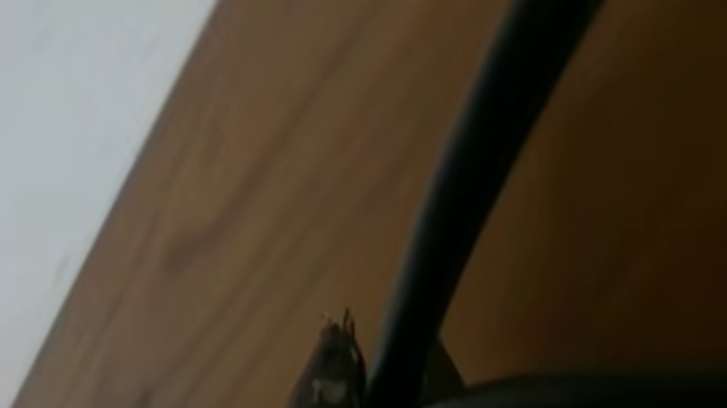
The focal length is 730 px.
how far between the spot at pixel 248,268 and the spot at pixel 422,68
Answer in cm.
9.5 cm
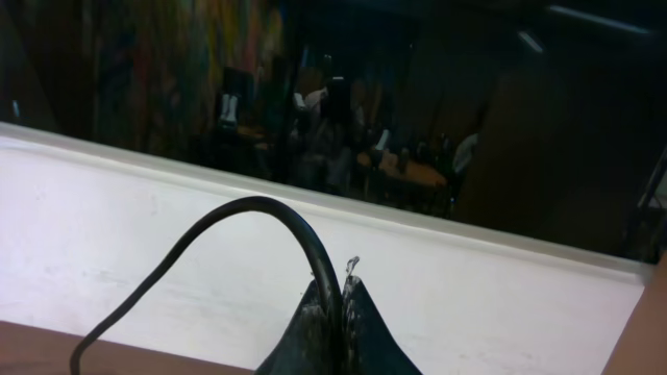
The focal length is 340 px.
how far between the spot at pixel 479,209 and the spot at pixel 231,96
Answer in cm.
52.4 cm
